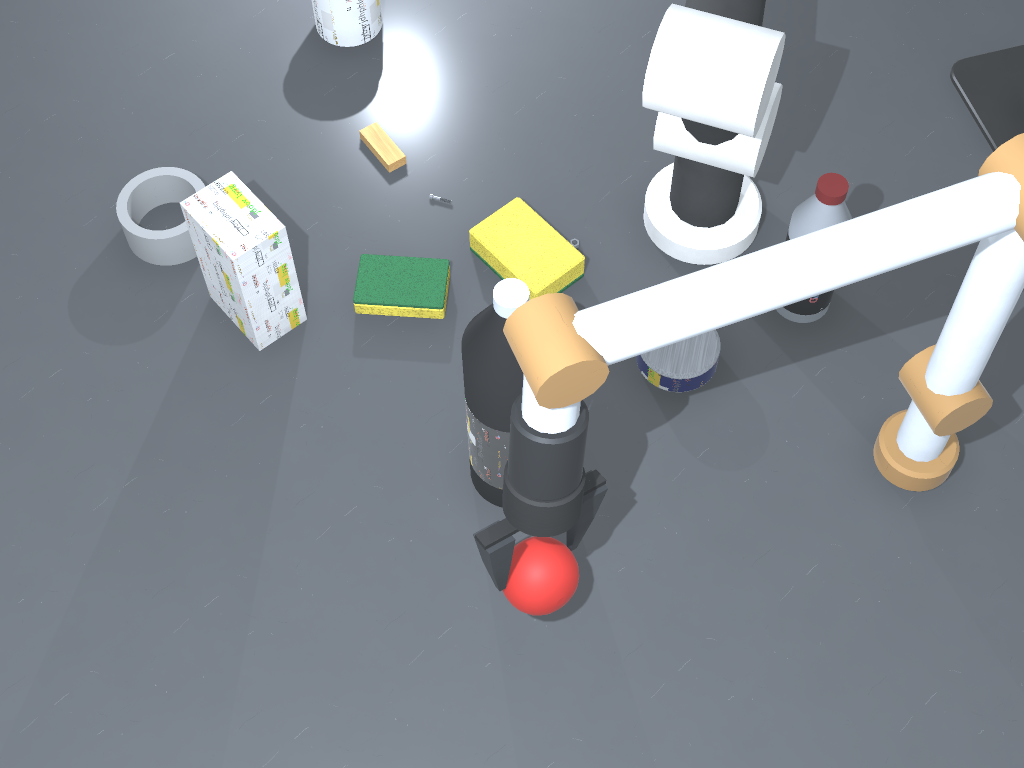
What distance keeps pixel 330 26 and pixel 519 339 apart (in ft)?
2.559

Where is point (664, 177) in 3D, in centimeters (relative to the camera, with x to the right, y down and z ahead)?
(16.8, -22.8, 160.5)

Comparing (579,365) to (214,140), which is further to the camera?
(214,140)

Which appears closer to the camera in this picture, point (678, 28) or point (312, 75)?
point (678, 28)

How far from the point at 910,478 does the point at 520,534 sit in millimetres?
384

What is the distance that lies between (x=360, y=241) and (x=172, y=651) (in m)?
0.498

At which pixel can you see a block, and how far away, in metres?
[382, 147], 1.659 metres

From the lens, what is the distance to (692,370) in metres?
1.476

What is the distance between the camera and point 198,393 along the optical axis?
4.950ft

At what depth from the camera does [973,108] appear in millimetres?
1686

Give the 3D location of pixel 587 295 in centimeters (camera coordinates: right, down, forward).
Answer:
(8.1, -9.5, 156.7)

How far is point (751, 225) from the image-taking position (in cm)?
157.0

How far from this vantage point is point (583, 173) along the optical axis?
5.426 feet

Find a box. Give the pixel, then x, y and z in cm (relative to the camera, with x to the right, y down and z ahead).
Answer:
[245, 259], at (-25.7, -12.0, 140.7)

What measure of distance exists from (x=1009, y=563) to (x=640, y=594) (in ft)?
1.173

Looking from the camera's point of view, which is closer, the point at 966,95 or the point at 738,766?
the point at 738,766

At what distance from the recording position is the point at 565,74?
5.681 ft

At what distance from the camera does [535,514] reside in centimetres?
119.8

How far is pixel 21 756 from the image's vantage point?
51.73 inches
